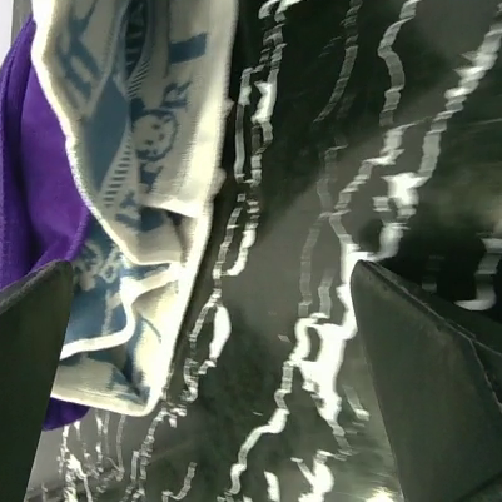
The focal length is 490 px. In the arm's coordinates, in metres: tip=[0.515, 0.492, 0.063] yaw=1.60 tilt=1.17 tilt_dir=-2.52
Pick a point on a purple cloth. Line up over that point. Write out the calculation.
Purple cloth: at (24, 220)
Going straight down, the gripper lands at: (303, 261)
Offset right in the picture ≈ -0.164 m
Offset up in the picture ≈ 0.013 m
Picture right, in the arm's axes = (cos(yaw), sin(yaw)) = (cos(1.60), sin(1.60)) = (-0.029, 1.000)
Picture up, in the arm's axes = (-sin(yaw), cos(yaw)) = (-1.000, -0.029)
Move = offset right × picture right + offset up × picture up = -0.164 × (-0.029, 1.000) + 0.013 × (-1.000, -0.029) = (-0.008, -0.164) m
New position = tip + move = (0.515, 0.492) + (-0.008, -0.164) = (0.507, 0.328) m
Distance to move = √((-0.008)² + (-0.164)²) = 0.164 m
Lined up to begin with (within 0.02 m)? 0.164 ≥ 0.02, so no
